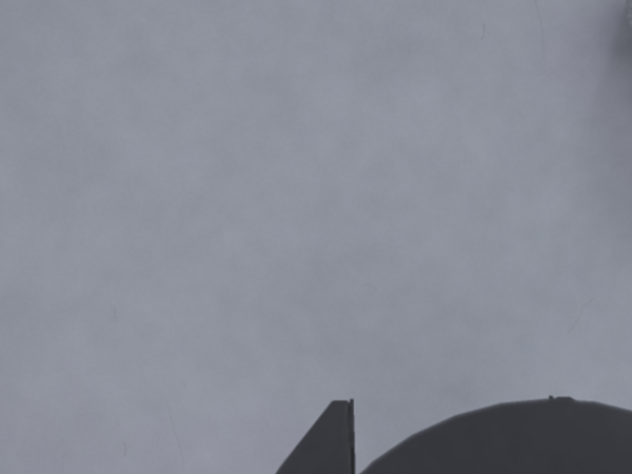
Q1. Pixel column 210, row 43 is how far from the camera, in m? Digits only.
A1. 0.171

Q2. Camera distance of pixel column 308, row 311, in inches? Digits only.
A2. 7.2

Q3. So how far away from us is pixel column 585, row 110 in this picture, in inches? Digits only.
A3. 6.8

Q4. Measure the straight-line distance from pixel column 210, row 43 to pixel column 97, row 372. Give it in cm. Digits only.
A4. 9.7

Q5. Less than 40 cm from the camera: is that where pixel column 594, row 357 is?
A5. yes

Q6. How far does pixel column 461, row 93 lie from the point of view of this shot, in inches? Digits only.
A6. 6.8

